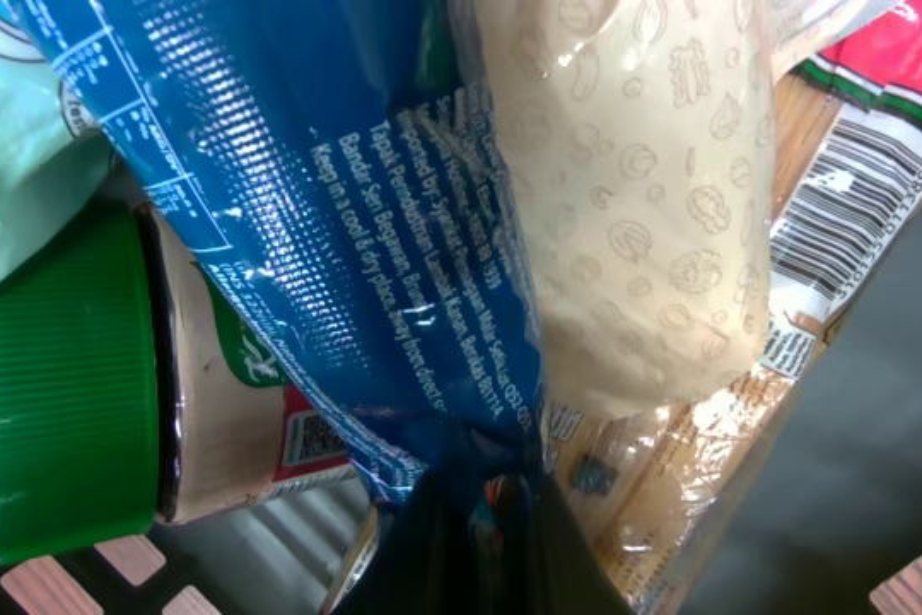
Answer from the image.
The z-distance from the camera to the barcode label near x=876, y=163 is 118 millimetres.
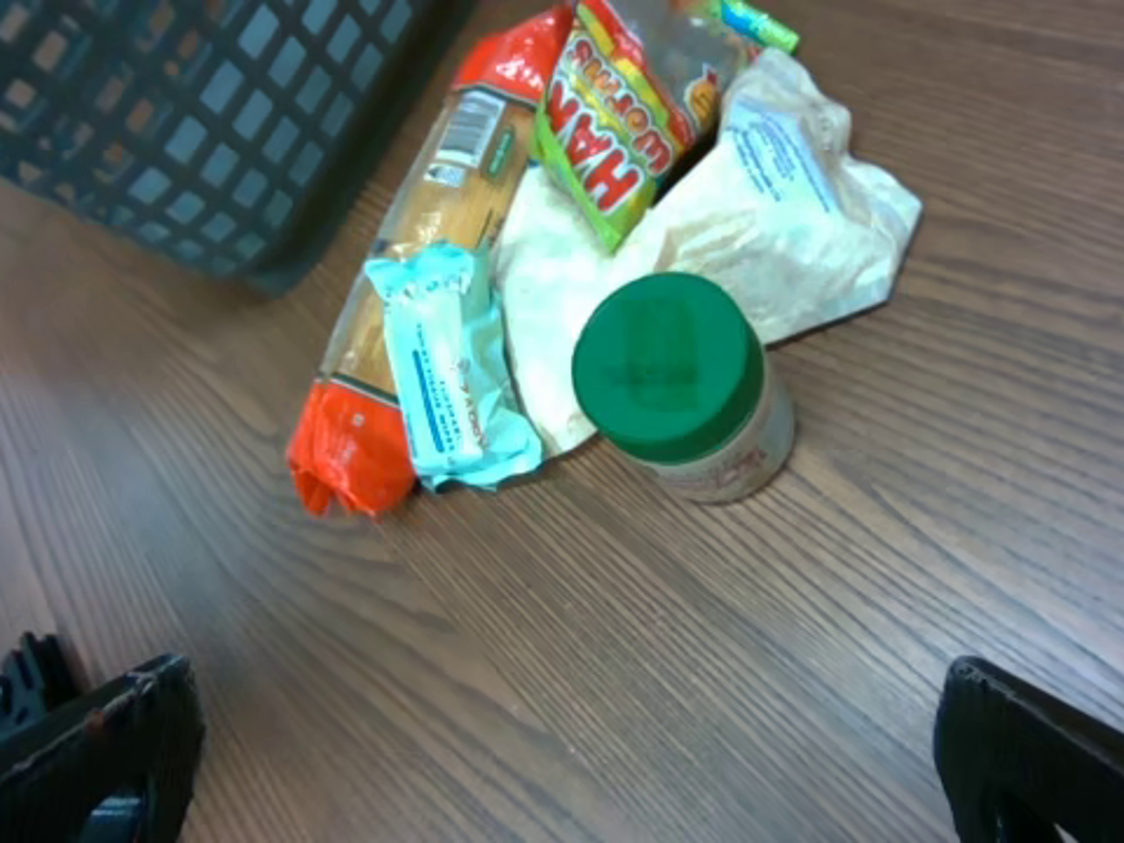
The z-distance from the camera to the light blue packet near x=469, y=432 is 348 millimetres.
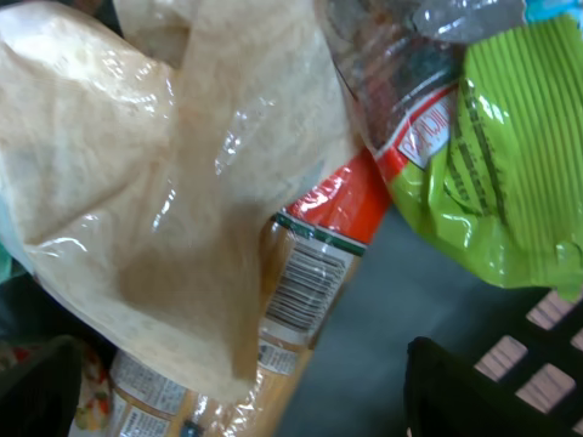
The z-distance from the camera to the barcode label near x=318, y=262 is 164 millimetres.
